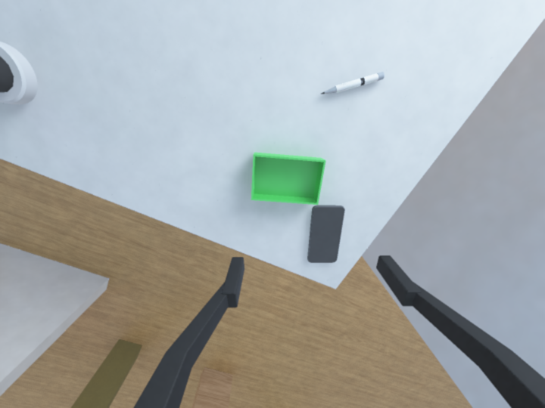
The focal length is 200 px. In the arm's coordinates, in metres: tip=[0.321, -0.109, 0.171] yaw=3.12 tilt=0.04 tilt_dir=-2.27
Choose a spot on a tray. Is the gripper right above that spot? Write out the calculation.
Tray: at (287, 178)
Spot straight below the gripper: (284, 180)
Error right in the picture ≈ 0.006 m
Error up in the picture ≈ 0.004 m
Picture right, in the arm's axes = (cos(yaw), sin(yaw)) = (cos(3.12), sin(3.12)) = (-1.000, 0.022)
Picture up, in the arm's axes = (-sin(yaw), cos(yaw)) = (-0.022, -1.000)
Move = error right · picture right + error up · picture up = 0.006 · (-1.000, 0.022) + 0.004 · (-0.022, -1.000) = (-0.006, -0.004) m
Goal = tip + move = (0.321, -0.109) + (-0.006, -0.004) = (0.315, -0.113) m
Length of the move = √((-0.006)² + (-0.004)²) = 0.007 m
Lined up (within 0.02 m)? 0.007 < 0.02, so yes
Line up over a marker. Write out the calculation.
Marker: at (356, 83)
Spot straight below the gripper: (284, 180)
Error right in the picture ≈ 0.118 m
Error up in the picture ≈ 0.169 m
Picture right, in the arm's axes = (cos(yaw), sin(yaw)) = (cos(3.12), sin(3.12)) = (-1.000, 0.022)
Picture up, in the arm's axes = (-sin(yaw), cos(yaw)) = (-0.022, -1.000)
Move = error right · picture right + error up · picture up = 0.118 · (-1.000, 0.022) + 0.169 · (-0.022, -1.000) = (-0.122, -0.166) m
Goal = tip + move = (0.321, -0.109) + (-0.122, -0.166) = (0.199, -0.275) m
Length of the move = √((-0.122)² + (-0.166)²) = 0.206 m
Lined up before the move (within 0.02 m)? 0.206 ≥ 0.02, so no
